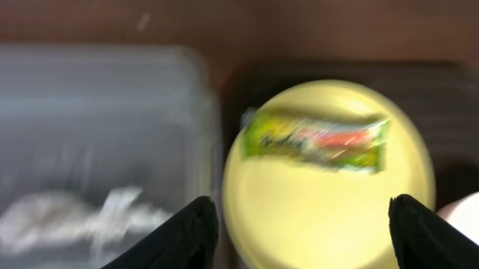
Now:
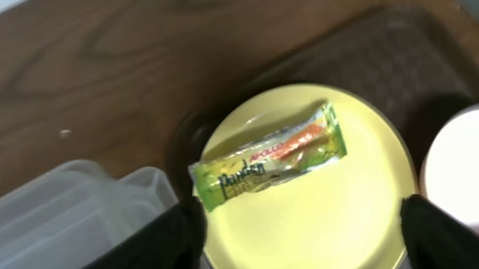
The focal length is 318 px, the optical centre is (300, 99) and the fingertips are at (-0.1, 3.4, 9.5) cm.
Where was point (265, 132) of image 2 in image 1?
[323, 116]
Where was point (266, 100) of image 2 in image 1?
[335, 90]
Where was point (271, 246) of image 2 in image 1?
[279, 217]
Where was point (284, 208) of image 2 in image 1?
[305, 191]
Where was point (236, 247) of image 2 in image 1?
[250, 204]
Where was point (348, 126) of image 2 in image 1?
[391, 151]
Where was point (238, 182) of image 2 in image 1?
[277, 149]
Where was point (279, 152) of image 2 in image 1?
[323, 140]
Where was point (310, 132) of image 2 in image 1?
[358, 137]
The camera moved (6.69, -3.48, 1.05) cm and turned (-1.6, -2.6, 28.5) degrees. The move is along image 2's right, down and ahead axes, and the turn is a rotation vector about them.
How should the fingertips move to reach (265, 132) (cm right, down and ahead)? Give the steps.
In image 1: (323, 116)
Lens distortion: small
Corrected for the turn = (323, 116) rotated by (1.6, 2.6, -28.5) degrees = (340, 91)
Shift in x = 340 − 265 = 75 px
Pixels from centre = 340 − 300 = 40 px
Depth = (focal length × move right − pixels from centre × move ahead) / shift = (318 × 6.69 − 40 × 1.05) / 75 = (2127.42 − 42) / 75 = 2085.42 / 75 = 27.8 cm
Right of the camera = (x − centre x) × depth / focal length = (265 − 300) × 27.8 / 318 = -3.1 cm
Down from the camera = (y − centre y) × depth / focal length = (132 − 99) × 27.8 / 318 = 2.9 cm
Offset = (right, down, depth) − fingertips = (-3.1, 2.9, 27.8) − (-0.1, 3.4, 9.5) = (-3.0, -0.5, 18.3) cm
Is that point where the fingertips would close? no
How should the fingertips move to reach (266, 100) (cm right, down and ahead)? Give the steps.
In image 1: (335, 90)
Lens distortion: small
Corrected for the turn = (335, 90) rotated by (1.6, 2.6, -28.5) degrees = (338, 62)
Shift in x = 338 − 266 = 72 px
Pixels from centre = 338 − 300 = 38 px
Depth = (focal length × move right − pixels from centre × move ahead) / shift = (318 × 6.69 − 38 × 1.05) / 72 = (2127.42 − 39.9) / 72 = 2087.52 / 72 = 29.0 cm
Right of the camera = (x − centre x) × depth / focal length = (266 − 300) × 29.0 / 318 = -3.1 cm
Down from the camera = (y − centre y) × depth / focal length = (100 − 99) × 29.0 / 318 = 0.1 cm
Offset = (right, down, depth) − fingertips = (-3.1, 0.1, 29.0) − (-0.1, 3.4, 9.5) = (-3.0, -3.3, 19.5) cm
Is that point where the fingertips would close? no
